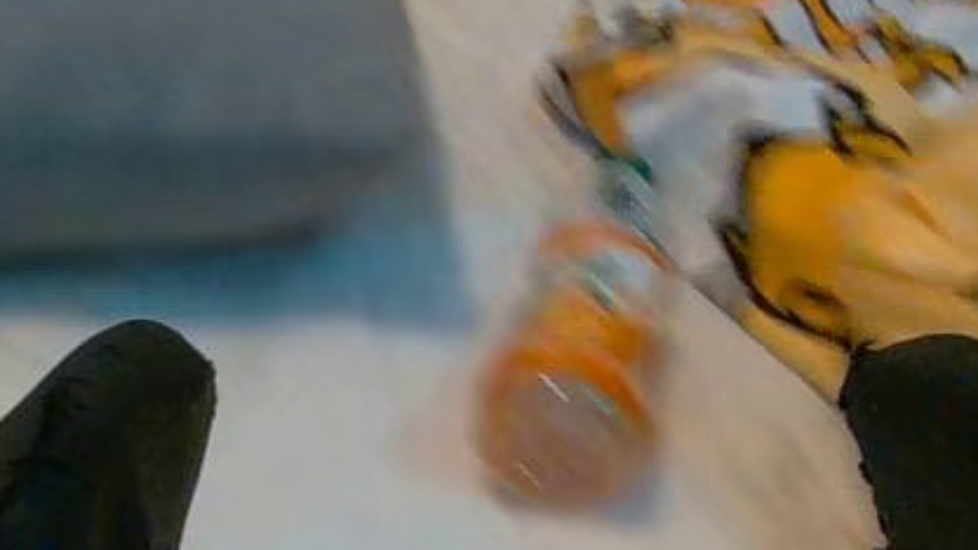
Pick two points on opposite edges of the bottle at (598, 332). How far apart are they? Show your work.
True span ~ 5.1 cm
Opposite edges: (516, 325), (661, 339)
Span in pixels = sqrt((661 - 516)**2 + (339 - 325)**2) = 146 px
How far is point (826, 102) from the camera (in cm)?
41.0
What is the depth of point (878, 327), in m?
0.28
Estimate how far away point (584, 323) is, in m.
0.32
